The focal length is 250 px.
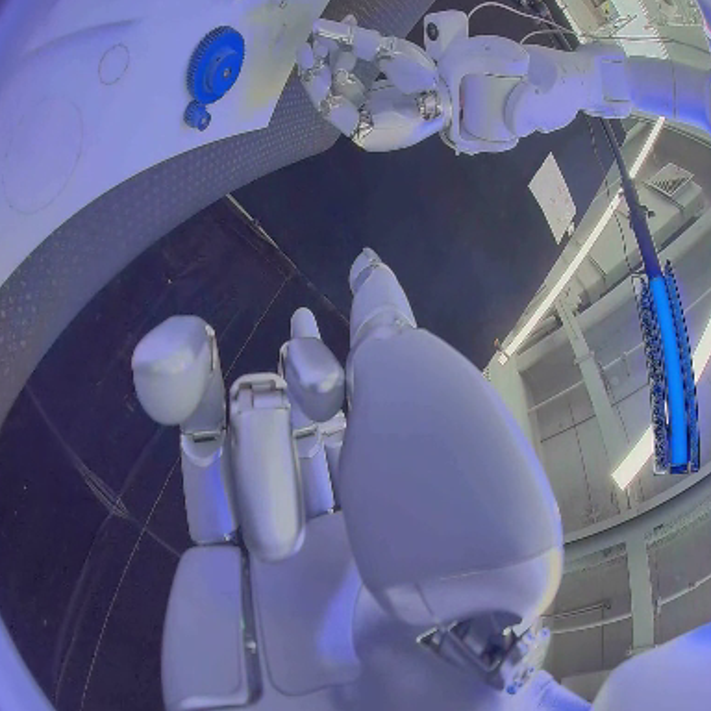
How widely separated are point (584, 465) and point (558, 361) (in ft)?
3.08

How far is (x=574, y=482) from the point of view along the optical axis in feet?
5.30

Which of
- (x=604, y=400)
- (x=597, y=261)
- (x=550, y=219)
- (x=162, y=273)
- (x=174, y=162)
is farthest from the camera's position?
(x=597, y=261)

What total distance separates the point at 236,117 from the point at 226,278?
63.0 centimetres

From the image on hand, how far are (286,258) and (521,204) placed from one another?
3.269ft

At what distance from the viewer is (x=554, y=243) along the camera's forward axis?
0.89 metres

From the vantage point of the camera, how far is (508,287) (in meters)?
0.98

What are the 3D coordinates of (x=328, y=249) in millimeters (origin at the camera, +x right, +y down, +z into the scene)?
(-109, -334, 956)

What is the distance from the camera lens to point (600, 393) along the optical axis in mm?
1394

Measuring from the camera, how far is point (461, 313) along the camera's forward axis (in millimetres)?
1033

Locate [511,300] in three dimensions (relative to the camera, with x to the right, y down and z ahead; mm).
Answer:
(711, -204, 999)

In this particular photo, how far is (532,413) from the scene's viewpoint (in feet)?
7.25

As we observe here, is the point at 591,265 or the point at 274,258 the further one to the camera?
the point at 591,265

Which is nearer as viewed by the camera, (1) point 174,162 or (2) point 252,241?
(1) point 174,162

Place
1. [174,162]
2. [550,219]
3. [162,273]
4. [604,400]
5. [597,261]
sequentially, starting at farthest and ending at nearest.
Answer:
[597,261] > [604,400] > [550,219] > [162,273] > [174,162]

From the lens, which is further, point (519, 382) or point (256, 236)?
point (519, 382)

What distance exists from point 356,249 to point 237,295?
461mm

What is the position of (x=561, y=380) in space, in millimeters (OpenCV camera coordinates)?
(2128, 206, 2046)

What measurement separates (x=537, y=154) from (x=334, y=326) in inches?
41.86

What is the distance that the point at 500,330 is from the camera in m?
1.05

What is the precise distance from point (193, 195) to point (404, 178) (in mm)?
782

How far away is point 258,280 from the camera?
2.887 feet

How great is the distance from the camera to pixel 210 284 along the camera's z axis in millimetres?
746
